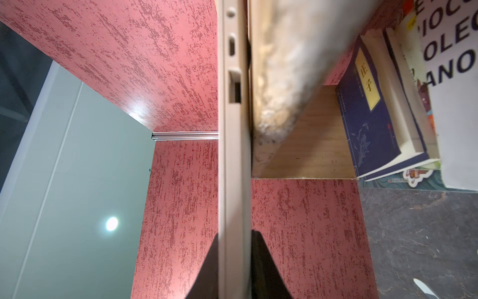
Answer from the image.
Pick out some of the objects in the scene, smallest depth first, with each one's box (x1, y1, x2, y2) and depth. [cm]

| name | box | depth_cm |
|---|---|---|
| dark blue book | [365, 29, 438, 181] | 21.1 |
| teal book | [358, 169, 475, 193] | 21.5 |
| dark blue book | [337, 37, 401, 177] | 25.0 |

